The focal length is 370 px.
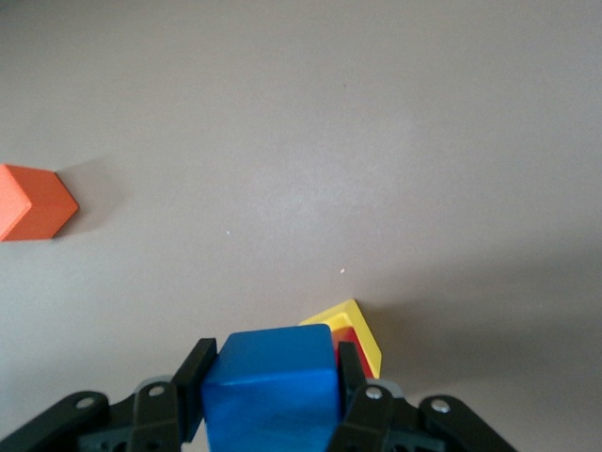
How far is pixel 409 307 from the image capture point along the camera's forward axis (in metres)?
0.275

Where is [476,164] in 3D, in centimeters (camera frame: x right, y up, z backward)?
(12.5, 4.6, -26.2)

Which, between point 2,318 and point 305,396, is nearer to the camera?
point 305,396

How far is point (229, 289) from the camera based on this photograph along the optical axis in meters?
0.312

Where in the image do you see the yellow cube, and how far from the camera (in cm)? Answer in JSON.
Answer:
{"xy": [356, 319], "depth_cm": 25.9}

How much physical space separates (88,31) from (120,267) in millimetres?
230

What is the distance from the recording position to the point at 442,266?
269 mm

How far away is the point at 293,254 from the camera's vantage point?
0.976ft

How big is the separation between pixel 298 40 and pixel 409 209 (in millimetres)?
164

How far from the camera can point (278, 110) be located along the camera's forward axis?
30.0cm

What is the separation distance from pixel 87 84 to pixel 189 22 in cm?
11.9

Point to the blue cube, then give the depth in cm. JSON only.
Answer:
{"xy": [273, 395], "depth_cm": 12.5}

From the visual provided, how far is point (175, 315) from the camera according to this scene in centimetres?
32.6

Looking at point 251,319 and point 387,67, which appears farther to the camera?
point 251,319

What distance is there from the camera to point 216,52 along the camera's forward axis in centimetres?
31.3

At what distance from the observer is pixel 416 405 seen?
274 millimetres

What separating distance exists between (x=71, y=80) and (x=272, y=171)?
0.231 meters

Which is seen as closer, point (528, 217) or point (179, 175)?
point (528, 217)

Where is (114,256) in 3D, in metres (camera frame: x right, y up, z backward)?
(-0.179, -0.028, -0.342)
